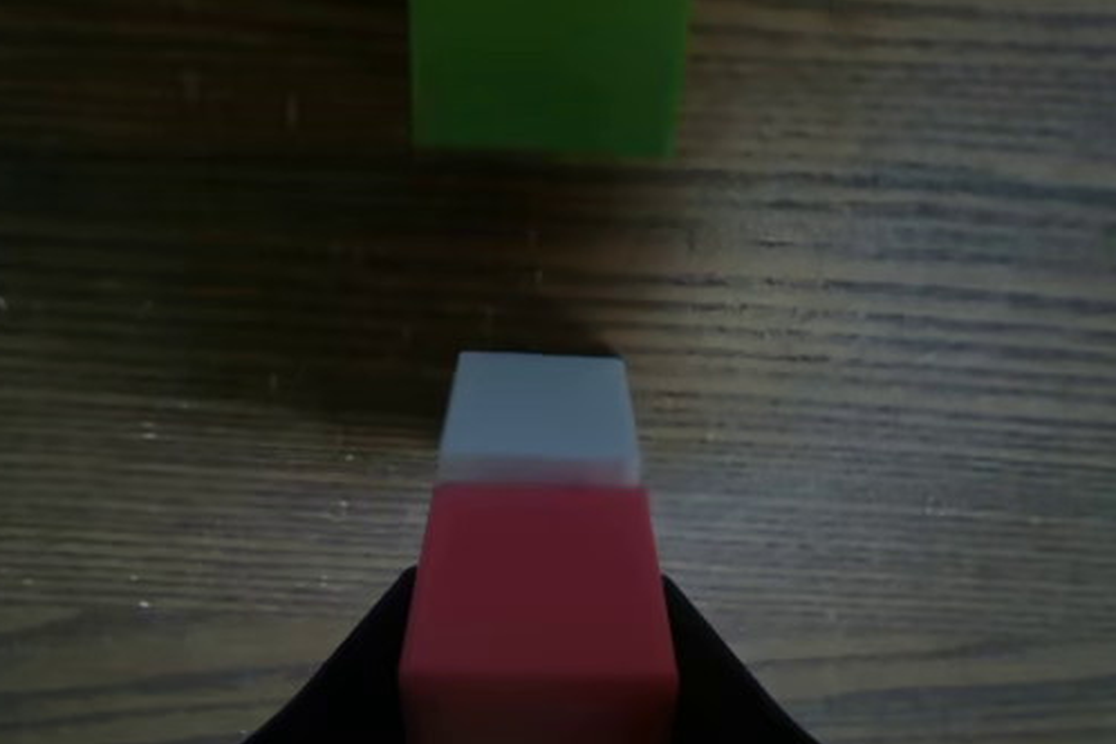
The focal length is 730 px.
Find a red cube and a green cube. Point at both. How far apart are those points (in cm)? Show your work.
Red cube: at (541, 592), depth ≈ 7.8 cm
Green cube: at (547, 43), depth ≈ 6.6 cm
Difference across the image ≈ 5.4 cm
Depth difference = 7.8 - 6.6 = 1.2 cm
Distance = √(difference across the image² + depth difference²) = √(5.4² + 1.2²) = 5.5 cm
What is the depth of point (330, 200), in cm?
10.2
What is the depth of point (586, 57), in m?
0.067
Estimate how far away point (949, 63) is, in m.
0.093
